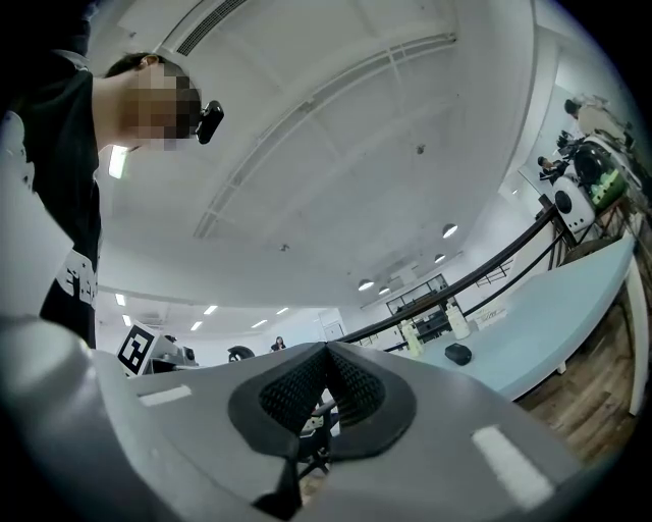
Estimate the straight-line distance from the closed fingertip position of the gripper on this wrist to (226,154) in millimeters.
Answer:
2692

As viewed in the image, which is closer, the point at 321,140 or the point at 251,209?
the point at 321,140

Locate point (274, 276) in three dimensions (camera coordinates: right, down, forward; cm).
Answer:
(-131.8, 29.9, 383.1)

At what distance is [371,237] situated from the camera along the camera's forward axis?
475.4 cm

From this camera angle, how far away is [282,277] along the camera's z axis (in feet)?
13.201

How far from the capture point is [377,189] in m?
3.363

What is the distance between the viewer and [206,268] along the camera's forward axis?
2.556 m

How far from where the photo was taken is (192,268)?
2.329 meters

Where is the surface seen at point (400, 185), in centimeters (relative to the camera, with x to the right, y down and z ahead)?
(188.2, -201.3, 338.4)

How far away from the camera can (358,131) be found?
2154 mm

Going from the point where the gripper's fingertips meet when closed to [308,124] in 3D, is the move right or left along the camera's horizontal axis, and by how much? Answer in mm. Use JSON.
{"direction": "left", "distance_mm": 264}

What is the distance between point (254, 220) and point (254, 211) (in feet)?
0.778

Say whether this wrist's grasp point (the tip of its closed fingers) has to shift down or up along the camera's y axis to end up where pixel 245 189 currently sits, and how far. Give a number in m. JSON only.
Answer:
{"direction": "up", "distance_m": 1.397}

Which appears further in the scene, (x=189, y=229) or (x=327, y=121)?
(x=189, y=229)

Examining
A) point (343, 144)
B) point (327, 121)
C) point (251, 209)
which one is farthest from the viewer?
point (251, 209)

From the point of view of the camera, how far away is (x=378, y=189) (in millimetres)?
3372

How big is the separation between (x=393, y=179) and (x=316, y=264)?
11.122 feet

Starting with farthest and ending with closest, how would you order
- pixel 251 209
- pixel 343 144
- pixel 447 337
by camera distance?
pixel 251 209 > pixel 343 144 > pixel 447 337

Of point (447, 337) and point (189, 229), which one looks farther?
point (189, 229)

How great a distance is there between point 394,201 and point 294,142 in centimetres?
294.1

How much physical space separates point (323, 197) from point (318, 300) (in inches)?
126.26

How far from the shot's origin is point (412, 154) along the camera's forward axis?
8.925 feet

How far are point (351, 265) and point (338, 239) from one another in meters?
1.613

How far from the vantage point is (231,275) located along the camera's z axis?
9.706ft

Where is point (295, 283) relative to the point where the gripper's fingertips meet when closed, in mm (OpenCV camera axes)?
(-852, 486, 4239)

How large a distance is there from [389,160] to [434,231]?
3.909 metres

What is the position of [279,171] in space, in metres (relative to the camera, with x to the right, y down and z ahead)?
(-0.803, -1.624, 2.375)
